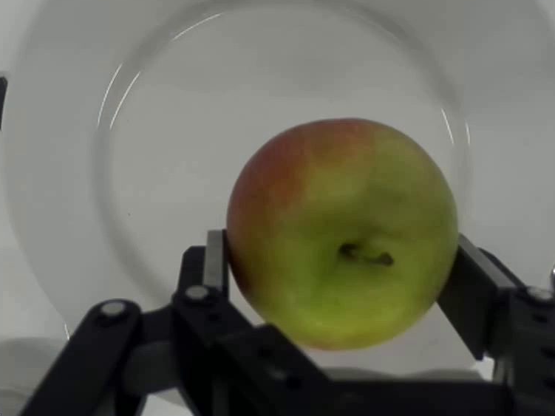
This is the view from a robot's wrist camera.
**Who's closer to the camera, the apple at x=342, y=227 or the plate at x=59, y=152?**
The apple is closer to the camera.

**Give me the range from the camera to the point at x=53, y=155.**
Its depth is about 0.236 m.

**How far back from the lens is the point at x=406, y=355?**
0.271 m or so.

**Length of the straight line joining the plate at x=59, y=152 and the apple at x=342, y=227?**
About 0.162 m apart.

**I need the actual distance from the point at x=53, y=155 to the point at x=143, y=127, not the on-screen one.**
Straight line: 0.046 m.

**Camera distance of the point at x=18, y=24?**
Its depth is about 0.235 m.

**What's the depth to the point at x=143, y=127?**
It's about 0.243 m away.

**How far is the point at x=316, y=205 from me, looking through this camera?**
About 0.135 m.

